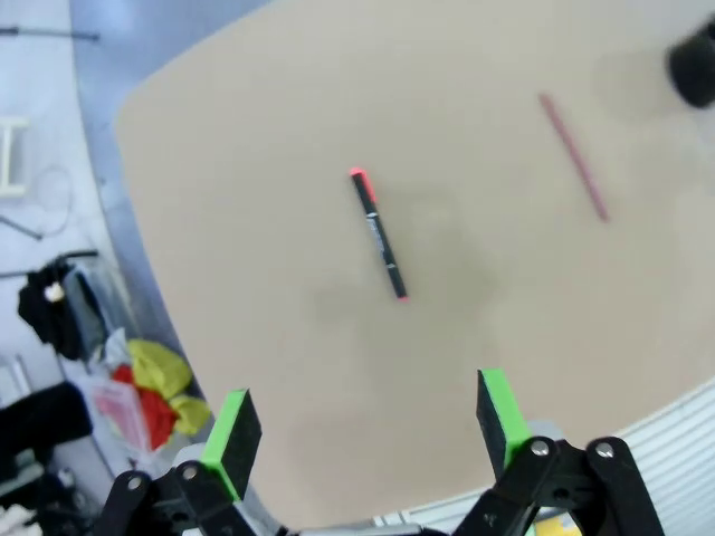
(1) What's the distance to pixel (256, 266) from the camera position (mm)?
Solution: about 421 millimetres
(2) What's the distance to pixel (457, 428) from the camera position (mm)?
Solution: about 403 millimetres
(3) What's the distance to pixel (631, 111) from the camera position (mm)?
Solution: about 339 millimetres
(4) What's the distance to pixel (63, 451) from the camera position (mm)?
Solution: about 1731 millimetres
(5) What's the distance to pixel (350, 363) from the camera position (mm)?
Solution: about 414 millimetres
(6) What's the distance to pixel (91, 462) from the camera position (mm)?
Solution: about 1685 millimetres
